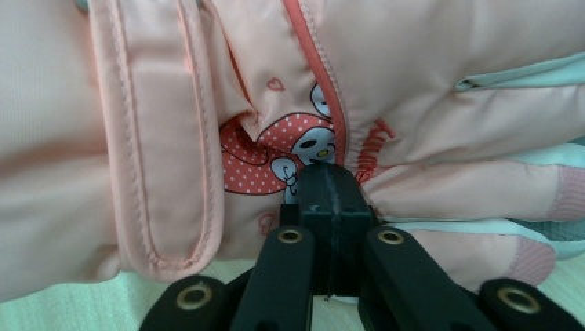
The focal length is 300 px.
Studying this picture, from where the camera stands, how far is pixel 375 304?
0.065 meters

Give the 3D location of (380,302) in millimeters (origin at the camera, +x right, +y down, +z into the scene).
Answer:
(18, 29, 63)

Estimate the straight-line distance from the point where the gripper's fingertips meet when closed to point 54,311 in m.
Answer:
0.119

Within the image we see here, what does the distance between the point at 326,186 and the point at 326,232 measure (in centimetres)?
1.6

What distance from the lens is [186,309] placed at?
5.1cm

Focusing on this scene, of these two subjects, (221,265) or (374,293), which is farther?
(221,265)

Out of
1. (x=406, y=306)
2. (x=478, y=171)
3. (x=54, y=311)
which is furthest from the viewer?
(x=54, y=311)

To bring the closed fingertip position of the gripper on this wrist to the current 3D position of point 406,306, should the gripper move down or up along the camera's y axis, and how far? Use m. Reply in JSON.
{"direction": "down", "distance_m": 0.016}

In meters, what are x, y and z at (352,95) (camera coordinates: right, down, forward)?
(0.016, -0.018, 0.080)

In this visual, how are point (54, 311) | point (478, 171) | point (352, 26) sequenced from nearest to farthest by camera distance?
point (352, 26), point (478, 171), point (54, 311)

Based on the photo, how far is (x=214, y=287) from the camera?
5.7cm

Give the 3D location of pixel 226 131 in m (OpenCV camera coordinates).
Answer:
(-0.018, -0.009, 0.083)

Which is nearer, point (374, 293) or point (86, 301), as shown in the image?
point (374, 293)

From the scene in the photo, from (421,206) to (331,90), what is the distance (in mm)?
47

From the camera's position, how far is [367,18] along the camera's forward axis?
69 millimetres

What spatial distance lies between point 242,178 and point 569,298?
4.50 inches

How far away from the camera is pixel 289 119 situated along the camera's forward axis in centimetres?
8.1

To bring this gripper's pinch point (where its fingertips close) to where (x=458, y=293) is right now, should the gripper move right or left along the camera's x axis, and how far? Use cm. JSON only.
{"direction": "right", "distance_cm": 1.9}

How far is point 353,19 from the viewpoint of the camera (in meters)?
0.069

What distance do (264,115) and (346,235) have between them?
37mm

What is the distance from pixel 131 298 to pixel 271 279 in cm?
9.6

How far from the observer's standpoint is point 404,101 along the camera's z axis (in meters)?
0.082

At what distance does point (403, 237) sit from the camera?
68 mm

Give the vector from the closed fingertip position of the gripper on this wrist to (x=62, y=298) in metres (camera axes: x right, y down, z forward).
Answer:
(-0.104, 0.049, 0.011)

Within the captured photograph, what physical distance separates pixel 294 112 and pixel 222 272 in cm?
6.0

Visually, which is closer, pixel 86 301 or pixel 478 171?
pixel 478 171

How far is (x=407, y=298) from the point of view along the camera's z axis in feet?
0.162
